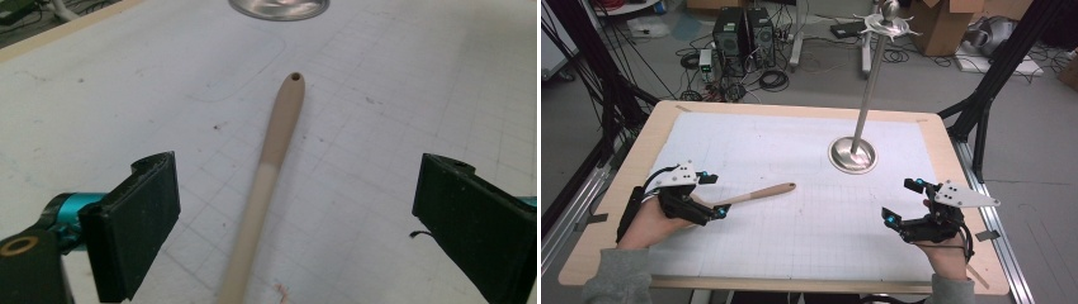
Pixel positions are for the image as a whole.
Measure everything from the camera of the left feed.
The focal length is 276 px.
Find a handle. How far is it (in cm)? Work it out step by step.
Location: (269, 171)
Edge pixels: (251, 186), (273, 192)
Size in the image = sqrt((273 - 251)^2 + (192 - 186)^2) = 23 px
Real size: about 1.7 cm
Depth = focal length * real size / size in the image = 276 * 1.7 / 23 = 20.4 cm
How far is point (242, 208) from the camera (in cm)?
18.9
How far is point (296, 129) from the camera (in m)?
0.237
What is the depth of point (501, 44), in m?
0.339
